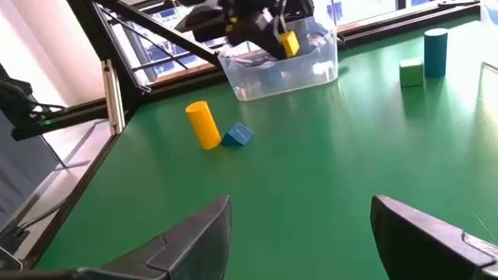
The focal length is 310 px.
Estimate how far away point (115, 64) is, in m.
0.61
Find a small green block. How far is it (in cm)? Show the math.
Position in the image: (412, 65)
Edge pixels: (410, 58), (412, 86)
Apparent size = sqrt((412 - 410)^2 + (86 - 58)^2) = 28 px
True size ≈ 4.0 cm
Distance from the camera = focal length * true size / apparent size = 310 * 4.0 / 28 = 44.3 cm
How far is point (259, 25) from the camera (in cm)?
42.5
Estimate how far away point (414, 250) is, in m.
0.08
